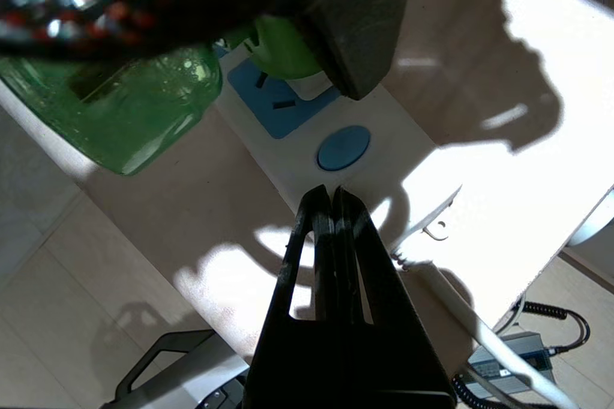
> How far from the round blue button at <343, 147> is the power strip at <385, 161>? I need it in millimeters.
15
> The round blue button at <343, 147>: how wide? I need it in millimeters.
13
> Next: overall length of the round blue button at <343, 147>. I need it in millimeters.
21
